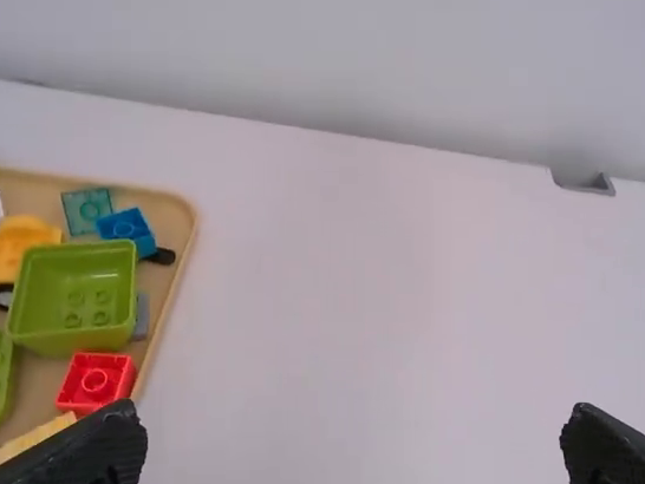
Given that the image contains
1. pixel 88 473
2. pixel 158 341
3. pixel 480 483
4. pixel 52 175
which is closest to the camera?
pixel 88 473

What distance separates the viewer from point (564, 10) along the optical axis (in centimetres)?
38.0

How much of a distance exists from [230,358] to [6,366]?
0.410 ft

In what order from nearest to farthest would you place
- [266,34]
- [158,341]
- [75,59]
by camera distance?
[158,341]
[266,34]
[75,59]

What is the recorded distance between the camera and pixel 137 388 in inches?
11.02

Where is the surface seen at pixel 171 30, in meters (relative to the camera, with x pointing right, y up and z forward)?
(-0.138, 0.195, 0.438)

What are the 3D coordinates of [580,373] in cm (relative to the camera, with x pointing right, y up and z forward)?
(19.0, -9.7, 32.3)

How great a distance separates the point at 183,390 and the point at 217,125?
0.27 m

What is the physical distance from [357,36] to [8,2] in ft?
1.03

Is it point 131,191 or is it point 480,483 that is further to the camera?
point 131,191

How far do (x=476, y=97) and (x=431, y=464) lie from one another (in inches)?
13.41

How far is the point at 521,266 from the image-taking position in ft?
1.26

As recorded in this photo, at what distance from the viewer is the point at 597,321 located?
0.35m

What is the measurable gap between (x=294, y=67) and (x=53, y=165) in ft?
0.76

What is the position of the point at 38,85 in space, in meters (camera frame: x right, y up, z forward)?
(-0.293, 0.161, 0.497)

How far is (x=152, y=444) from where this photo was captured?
0.27 metres

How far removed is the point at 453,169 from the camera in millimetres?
457

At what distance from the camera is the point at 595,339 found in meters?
0.34

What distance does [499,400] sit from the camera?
30.4cm

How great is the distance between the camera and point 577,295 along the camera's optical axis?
369 millimetres

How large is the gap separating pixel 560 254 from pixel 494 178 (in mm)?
102

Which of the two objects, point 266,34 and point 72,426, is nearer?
point 72,426
